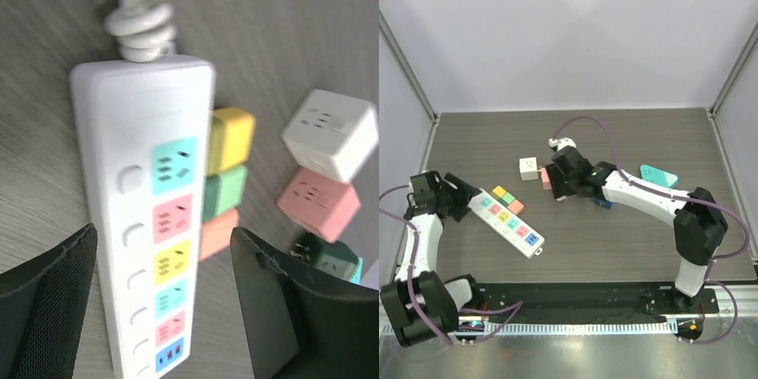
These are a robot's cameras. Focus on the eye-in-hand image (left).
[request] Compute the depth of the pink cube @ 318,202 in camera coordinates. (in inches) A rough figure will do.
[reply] 13 inches
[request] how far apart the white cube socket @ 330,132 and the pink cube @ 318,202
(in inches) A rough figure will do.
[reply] 3 inches
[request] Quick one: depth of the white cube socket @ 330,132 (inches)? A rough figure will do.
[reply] 11 inches
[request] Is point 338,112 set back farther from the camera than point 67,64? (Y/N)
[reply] Y
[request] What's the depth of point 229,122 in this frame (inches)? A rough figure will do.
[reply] 8 inches
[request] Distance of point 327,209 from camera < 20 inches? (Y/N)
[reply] Y
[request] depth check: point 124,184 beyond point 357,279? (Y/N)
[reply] N
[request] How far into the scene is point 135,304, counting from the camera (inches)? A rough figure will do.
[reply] 9 inches
